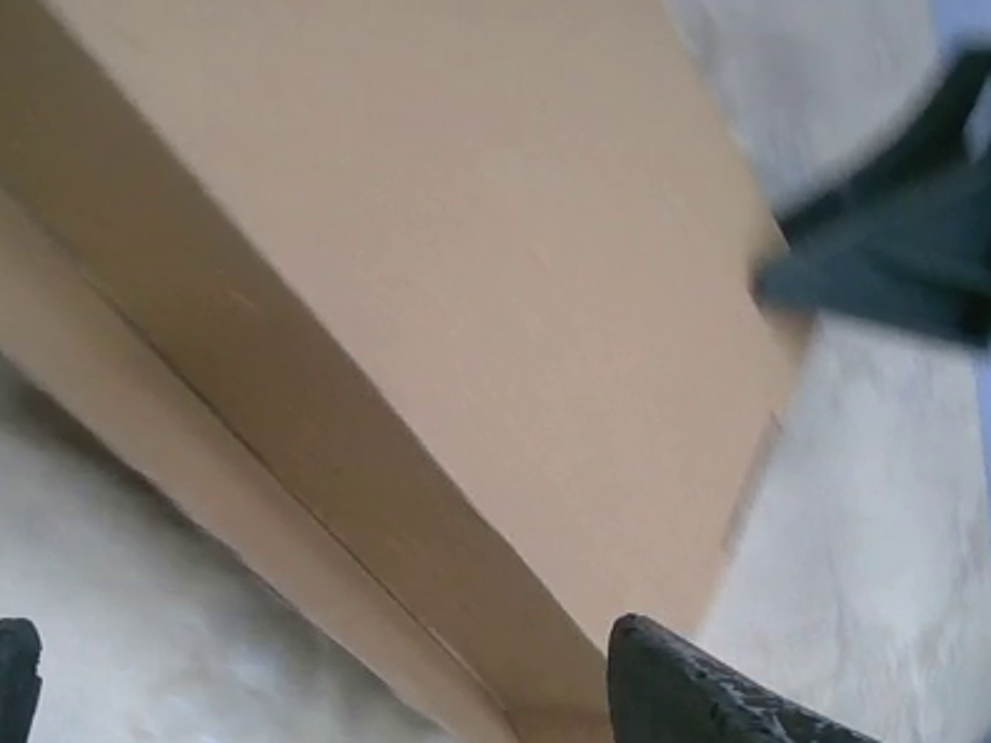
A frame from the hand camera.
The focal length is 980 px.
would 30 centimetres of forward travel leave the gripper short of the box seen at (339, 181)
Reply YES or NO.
NO
